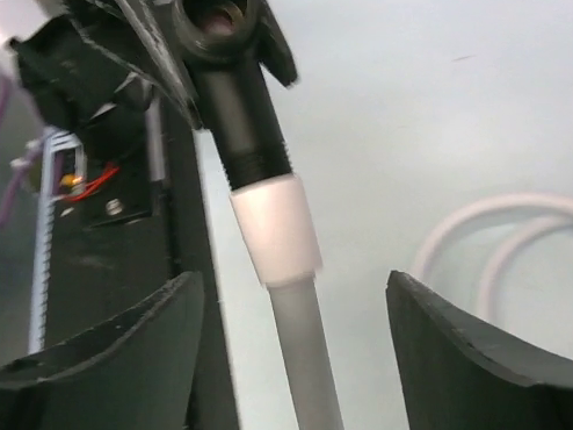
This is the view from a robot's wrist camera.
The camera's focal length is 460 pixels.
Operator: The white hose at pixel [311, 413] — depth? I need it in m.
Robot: 0.141 m.
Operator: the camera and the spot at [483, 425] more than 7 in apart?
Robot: No.
